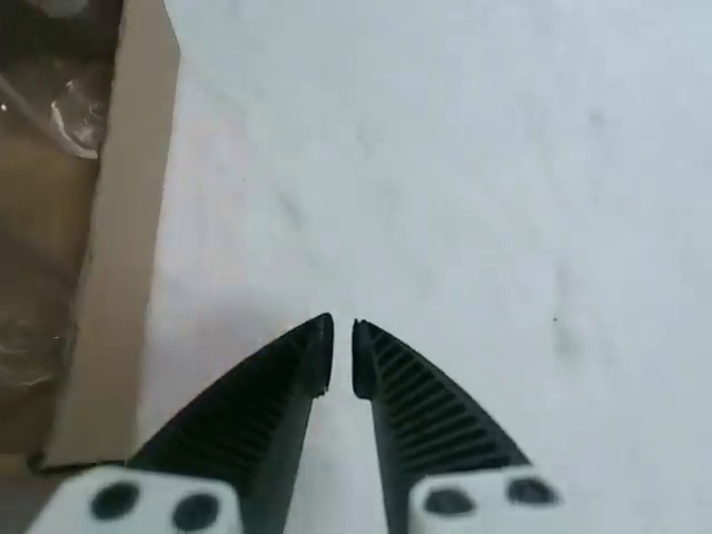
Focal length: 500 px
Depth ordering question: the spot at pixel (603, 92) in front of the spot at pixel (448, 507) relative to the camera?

no

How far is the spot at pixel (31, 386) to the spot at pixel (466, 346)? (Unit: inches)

5.4 inches

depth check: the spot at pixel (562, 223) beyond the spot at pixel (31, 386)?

yes

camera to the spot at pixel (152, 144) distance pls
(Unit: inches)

6.4 inches

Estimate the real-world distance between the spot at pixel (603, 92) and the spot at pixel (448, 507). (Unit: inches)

6.8 inches

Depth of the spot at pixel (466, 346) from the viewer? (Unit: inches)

6.6 inches

